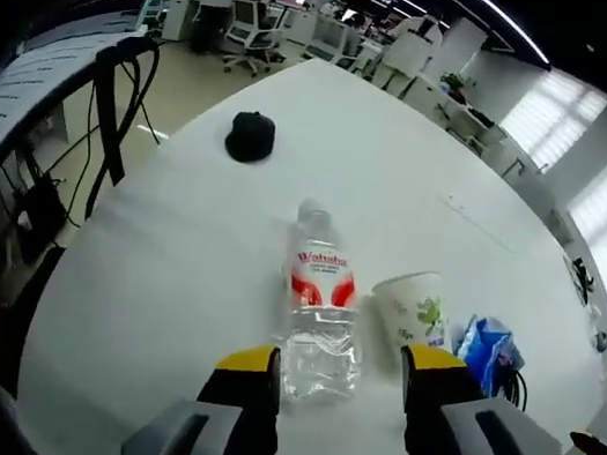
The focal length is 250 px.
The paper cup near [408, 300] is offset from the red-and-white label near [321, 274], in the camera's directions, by 7 centimeters right, 3 centimeters down and 3 centimeters forward.
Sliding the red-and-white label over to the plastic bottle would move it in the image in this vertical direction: down.
